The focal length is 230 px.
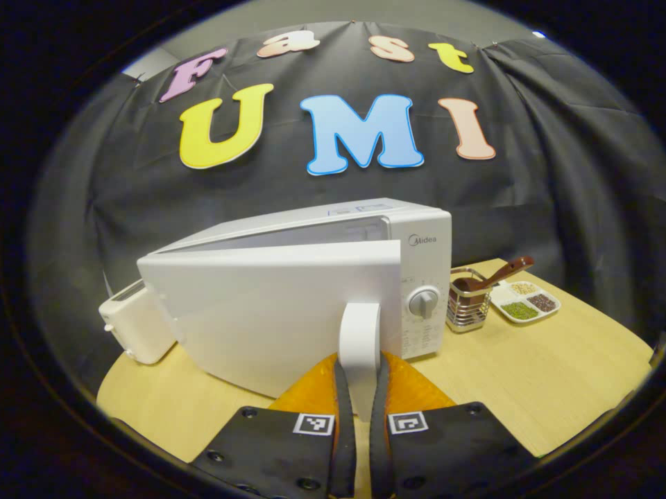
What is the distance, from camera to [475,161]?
0.588 metres

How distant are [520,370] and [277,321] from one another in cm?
38.6

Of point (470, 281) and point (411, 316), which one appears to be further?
point (470, 281)

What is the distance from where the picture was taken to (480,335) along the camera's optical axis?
0.331 m

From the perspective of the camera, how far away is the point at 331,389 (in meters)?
0.089

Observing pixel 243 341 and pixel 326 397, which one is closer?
pixel 326 397

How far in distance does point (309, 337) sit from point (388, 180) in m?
0.574

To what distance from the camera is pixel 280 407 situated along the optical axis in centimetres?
7.4

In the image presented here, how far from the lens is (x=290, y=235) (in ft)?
0.778

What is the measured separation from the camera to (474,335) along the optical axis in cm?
33.8

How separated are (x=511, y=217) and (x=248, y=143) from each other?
92.4 centimetres

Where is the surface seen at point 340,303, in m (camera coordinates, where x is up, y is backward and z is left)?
(-0.039, -0.138, -0.004)

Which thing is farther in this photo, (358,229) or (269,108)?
(269,108)

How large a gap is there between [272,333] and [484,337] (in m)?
0.394

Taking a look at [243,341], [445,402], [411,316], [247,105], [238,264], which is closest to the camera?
[445,402]

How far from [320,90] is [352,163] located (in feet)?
1.048

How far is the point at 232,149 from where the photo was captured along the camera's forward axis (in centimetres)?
54.5

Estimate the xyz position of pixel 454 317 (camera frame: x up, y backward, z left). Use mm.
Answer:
(-146, -355, -226)

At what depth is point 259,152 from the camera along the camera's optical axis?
566 mm

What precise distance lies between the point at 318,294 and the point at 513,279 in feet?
2.014

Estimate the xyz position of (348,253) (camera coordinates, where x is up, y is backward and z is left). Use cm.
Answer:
(-0.3, -13.3, -0.9)

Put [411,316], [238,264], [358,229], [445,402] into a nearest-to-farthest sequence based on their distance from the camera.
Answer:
[445,402] → [238,264] → [358,229] → [411,316]

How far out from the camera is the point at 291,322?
15.4cm
